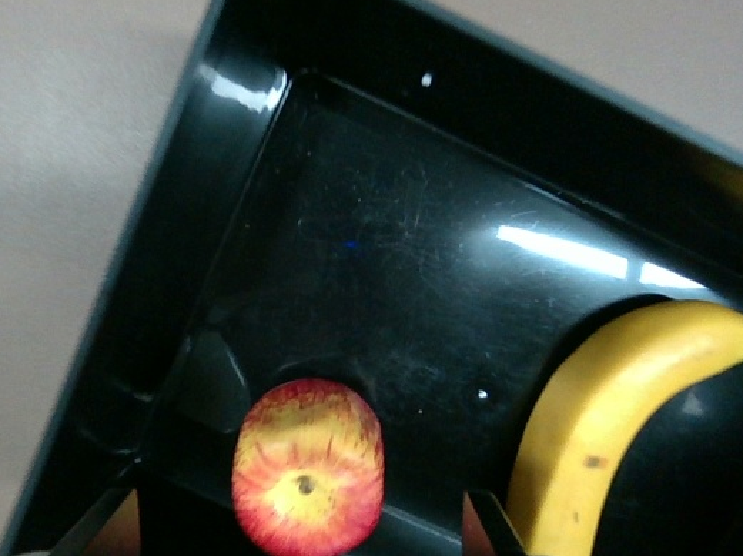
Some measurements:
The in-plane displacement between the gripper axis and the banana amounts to 11.9 cm right and 0.2 cm up.
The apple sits 5.7 cm from the gripper's fingertips.
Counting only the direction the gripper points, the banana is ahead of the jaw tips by 7.5 cm.
